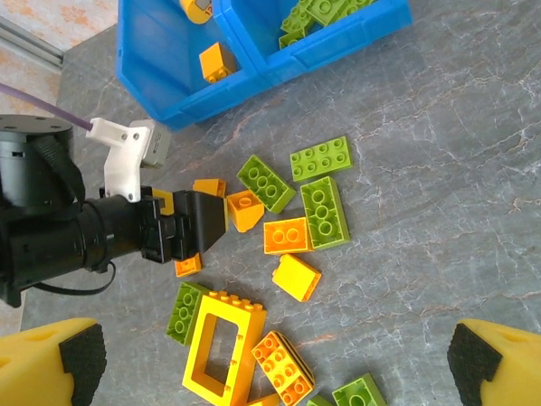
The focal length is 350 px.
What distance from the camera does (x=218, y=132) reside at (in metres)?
0.457

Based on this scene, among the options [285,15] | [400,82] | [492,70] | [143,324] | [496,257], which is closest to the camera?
[496,257]

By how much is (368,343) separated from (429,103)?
0.227 metres

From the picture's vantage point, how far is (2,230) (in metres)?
0.234

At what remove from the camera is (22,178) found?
0.234 metres

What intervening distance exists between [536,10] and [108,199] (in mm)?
402

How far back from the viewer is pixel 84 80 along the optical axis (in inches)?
26.13

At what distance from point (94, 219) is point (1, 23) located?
641mm

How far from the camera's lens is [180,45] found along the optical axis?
1.642ft

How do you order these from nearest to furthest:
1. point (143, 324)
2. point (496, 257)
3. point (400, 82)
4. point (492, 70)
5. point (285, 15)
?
point (496, 257), point (492, 70), point (400, 82), point (285, 15), point (143, 324)

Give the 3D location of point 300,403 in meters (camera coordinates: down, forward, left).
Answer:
(0.190, 0.333, -0.029)

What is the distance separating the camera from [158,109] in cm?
43.3

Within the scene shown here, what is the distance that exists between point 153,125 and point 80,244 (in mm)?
119

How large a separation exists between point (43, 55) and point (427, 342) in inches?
34.15

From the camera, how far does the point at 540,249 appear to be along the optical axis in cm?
26.2

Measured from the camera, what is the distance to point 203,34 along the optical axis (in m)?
0.506

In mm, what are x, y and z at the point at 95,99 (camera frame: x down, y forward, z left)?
(-186, 630, 313)

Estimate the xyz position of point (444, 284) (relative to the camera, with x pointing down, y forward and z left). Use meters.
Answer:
(0.068, 0.291, -0.145)

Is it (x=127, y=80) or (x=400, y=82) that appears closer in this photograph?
(x=400, y=82)

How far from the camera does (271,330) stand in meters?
0.364

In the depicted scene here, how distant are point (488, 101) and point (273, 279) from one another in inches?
10.03

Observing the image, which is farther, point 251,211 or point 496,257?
point 251,211

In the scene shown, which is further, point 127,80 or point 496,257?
point 127,80
